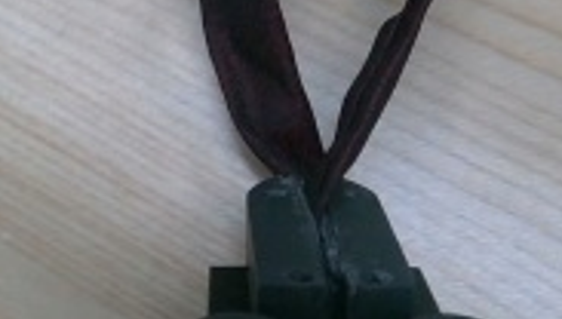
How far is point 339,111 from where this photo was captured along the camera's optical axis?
0.347 feet

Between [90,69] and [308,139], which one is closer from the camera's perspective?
[308,139]

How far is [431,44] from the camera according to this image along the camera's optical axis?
12.1 cm

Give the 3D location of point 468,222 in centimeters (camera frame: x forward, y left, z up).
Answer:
(11.4, -3.2, -1.1)

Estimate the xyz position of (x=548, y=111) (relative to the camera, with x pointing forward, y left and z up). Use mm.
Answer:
(119, -46, 8)

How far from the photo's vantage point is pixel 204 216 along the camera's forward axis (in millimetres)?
114

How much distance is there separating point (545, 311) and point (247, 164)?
0.055m

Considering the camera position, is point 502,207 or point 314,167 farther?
point 502,207

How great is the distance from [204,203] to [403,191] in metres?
0.034

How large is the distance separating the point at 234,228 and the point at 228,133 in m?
0.017

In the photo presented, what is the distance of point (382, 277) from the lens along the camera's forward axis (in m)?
0.077

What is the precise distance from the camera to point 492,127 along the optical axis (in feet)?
0.386

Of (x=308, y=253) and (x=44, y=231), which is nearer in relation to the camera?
(x=308, y=253)

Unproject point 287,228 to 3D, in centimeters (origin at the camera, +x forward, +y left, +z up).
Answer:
(8.4, -0.1, -0.9)

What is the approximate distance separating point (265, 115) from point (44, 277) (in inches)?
1.96

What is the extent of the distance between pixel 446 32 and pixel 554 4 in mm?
20

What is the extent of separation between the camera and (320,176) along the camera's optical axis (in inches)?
3.59

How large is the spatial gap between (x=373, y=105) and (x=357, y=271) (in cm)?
3.8

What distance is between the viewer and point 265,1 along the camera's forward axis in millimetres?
92

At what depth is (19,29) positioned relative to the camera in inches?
4.72

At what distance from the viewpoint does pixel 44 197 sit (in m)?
0.114
